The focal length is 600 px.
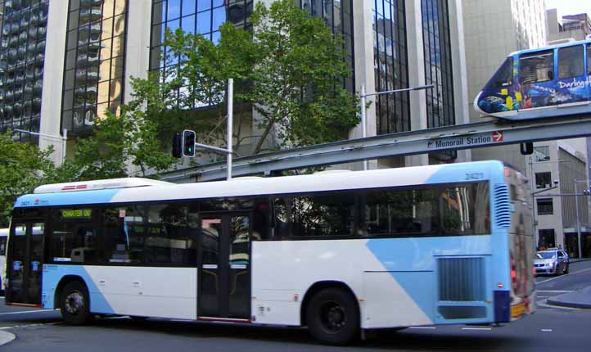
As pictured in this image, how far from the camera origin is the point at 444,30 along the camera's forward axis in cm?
5472

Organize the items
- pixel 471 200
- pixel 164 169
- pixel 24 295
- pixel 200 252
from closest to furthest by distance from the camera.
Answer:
pixel 471 200, pixel 200 252, pixel 24 295, pixel 164 169

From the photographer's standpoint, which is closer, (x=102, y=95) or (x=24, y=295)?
(x=24, y=295)

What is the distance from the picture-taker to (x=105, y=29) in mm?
45094

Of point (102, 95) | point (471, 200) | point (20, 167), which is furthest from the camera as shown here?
point (102, 95)

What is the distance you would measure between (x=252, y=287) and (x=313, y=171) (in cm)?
1924

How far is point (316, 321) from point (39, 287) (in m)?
7.82

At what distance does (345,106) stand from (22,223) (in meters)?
17.8

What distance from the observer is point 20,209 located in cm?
1591

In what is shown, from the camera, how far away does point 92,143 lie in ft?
96.5

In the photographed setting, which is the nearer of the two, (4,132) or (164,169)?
(164,169)

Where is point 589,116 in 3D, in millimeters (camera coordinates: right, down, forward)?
(9629, -1942, 19750)

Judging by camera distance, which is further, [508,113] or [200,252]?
[508,113]

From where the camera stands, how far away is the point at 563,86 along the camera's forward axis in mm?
19406

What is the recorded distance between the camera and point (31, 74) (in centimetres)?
4891

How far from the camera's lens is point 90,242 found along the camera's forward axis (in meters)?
14.4

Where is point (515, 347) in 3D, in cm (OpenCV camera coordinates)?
(375, 293, 1030)

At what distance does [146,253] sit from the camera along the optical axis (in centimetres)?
1348

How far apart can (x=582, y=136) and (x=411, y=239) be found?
12.6 metres

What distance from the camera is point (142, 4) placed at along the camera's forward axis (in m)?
42.8

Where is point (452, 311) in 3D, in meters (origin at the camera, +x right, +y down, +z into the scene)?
(2.62, 2.26, 10.07)

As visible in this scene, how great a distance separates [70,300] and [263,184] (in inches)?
236

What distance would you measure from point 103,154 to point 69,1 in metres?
24.3
